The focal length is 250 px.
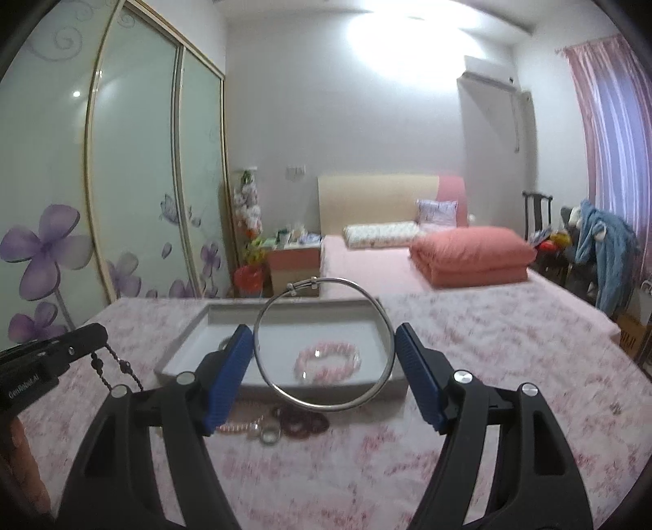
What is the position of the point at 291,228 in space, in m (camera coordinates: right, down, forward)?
(-0.324, -0.363, 2.362)

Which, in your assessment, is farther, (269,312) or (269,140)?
(269,140)

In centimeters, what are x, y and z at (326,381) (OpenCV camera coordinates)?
(0.1, 14.4, 28.9)

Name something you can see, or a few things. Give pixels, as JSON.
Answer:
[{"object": "pale pearl strand", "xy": [241, 426]}, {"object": "pink bead bracelet", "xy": [328, 360]}, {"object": "dark red bead bracelet", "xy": [303, 424]}, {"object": "small silver ring", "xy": [268, 436]}, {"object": "dark beads", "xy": [118, 367]}, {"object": "silver bangle", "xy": [326, 403]}]

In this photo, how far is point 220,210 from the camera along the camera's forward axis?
208.3cm

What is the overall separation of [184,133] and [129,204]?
767mm

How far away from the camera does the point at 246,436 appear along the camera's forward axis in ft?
0.689

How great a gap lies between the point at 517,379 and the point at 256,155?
8.011 ft

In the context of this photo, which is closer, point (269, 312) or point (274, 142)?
point (269, 312)

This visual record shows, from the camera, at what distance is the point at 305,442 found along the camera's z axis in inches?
8.12

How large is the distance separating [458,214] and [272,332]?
2360mm

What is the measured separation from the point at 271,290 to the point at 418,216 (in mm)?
1531

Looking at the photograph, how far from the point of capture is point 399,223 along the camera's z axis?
2.203 meters

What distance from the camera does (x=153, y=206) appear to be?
1.175 m

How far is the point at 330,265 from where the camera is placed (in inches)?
63.57

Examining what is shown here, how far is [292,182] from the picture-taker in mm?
2240

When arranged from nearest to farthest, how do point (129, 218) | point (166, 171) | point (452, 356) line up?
point (452, 356), point (129, 218), point (166, 171)

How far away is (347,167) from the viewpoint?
7.196ft
